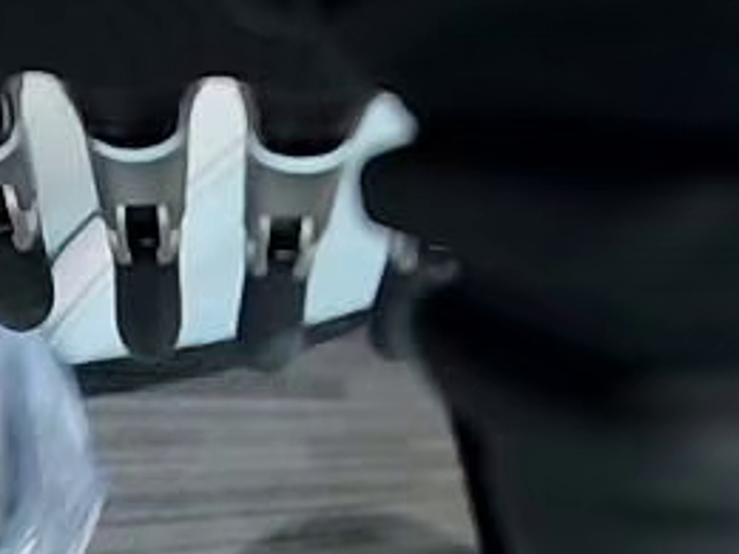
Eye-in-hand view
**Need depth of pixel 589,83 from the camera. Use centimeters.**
5.7

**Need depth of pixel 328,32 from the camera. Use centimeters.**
7.2

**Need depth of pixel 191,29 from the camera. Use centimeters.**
9.4

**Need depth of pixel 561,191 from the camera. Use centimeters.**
5.7

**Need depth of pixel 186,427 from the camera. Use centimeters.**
71.2

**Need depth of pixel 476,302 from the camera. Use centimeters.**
6.7

